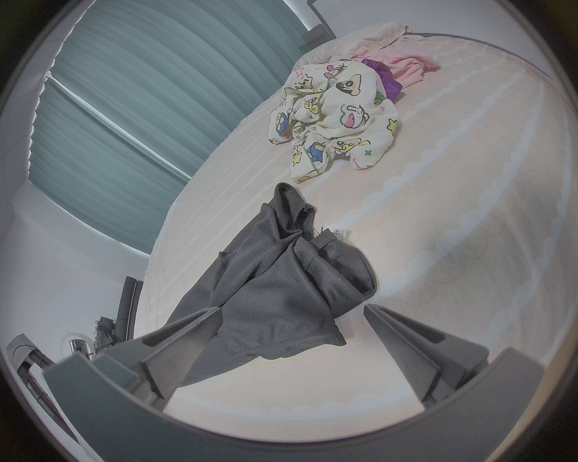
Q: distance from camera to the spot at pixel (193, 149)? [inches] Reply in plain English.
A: The range from the camera to the spot at pixel (193, 149) is 49.3 inches.
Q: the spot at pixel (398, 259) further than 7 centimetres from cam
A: Yes
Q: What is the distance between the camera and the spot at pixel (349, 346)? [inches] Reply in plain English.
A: The estimated depth of the spot at pixel (349, 346) from the camera is 4.1 inches.
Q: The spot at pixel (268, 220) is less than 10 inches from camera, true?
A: Yes
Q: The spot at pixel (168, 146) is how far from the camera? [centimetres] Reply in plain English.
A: The spot at pixel (168, 146) sits 114.4 centimetres from the camera.
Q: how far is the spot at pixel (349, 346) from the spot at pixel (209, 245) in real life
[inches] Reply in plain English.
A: A string stretched from the spot at pixel (209, 245) to the spot at pixel (349, 346) would measure 12.7 inches.
